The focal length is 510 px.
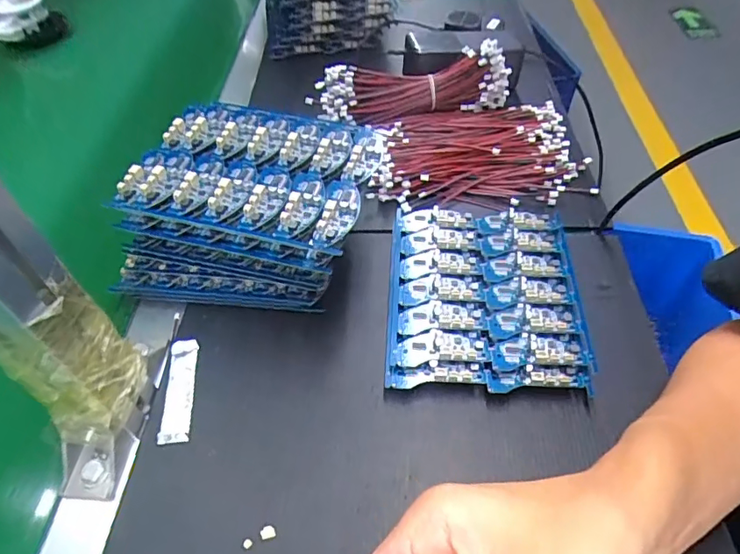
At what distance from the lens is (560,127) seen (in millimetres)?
541

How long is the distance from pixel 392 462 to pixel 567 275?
19.6cm

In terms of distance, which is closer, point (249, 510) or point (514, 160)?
point (249, 510)

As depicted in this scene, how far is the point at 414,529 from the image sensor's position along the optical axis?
0.619 feet

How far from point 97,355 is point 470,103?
43.3cm

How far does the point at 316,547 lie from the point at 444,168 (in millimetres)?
345

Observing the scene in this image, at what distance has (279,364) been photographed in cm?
37.4

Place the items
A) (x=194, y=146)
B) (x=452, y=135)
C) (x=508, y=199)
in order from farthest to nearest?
(x=452, y=135)
(x=508, y=199)
(x=194, y=146)

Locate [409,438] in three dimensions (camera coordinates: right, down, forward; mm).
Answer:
(27, 110, 348)

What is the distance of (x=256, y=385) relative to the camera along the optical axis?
1.204ft

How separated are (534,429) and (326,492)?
0.14 m

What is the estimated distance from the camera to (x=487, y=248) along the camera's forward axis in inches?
16.40

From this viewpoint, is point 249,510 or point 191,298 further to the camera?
point 191,298

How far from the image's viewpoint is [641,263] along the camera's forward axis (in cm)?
106.3

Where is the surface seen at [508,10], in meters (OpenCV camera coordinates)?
(0.182, -0.351, 0.673)

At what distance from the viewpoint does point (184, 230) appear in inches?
14.14

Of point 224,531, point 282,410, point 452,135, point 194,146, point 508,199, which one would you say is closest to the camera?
point 224,531

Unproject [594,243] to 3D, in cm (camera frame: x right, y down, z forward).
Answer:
(19.9, -3.0, 45.1)

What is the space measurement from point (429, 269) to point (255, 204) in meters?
0.14

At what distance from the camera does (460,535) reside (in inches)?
7.32

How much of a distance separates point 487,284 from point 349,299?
0.361ft

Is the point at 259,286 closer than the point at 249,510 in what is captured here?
No

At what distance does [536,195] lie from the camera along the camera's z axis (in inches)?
18.81
